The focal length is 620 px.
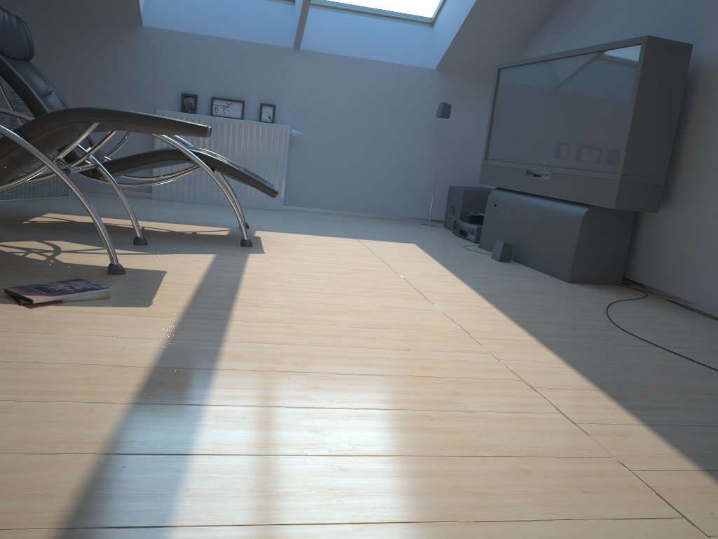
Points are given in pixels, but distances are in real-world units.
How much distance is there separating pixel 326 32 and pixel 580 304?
3.87m

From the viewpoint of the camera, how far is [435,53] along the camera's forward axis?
610 centimetres

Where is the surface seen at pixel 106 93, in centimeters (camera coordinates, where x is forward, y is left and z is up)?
(553, 225, 156)

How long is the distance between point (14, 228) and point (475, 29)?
13.2 feet

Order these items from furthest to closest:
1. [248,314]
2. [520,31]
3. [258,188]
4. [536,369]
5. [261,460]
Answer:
1. [520,31]
2. [258,188]
3. [248,314]
4. [536,369]
5. [261,460]

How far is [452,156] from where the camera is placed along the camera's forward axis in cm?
627

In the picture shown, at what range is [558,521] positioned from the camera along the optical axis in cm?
122

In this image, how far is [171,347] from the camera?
1935mm

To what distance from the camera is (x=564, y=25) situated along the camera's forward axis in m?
5.06

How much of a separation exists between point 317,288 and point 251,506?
1.82 m

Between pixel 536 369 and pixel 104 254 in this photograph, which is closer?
pixel 536 369

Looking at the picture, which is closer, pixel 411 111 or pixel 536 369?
pixel 536 369

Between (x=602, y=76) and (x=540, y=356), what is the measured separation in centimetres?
223

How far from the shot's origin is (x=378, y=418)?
1.59m

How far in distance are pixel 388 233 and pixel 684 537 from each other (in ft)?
13.5

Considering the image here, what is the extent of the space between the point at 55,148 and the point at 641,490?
2809 mm

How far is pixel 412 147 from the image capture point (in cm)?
618

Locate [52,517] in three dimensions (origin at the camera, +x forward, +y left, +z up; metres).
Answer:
(1.06, 0.52, -0.42)

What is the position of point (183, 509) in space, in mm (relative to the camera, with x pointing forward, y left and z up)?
(1118, 316, -432)

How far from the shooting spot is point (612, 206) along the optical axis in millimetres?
3575

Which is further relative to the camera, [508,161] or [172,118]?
[508,161]

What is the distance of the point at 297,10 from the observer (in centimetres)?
558

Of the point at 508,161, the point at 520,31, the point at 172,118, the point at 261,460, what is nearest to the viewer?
the point at 261,460
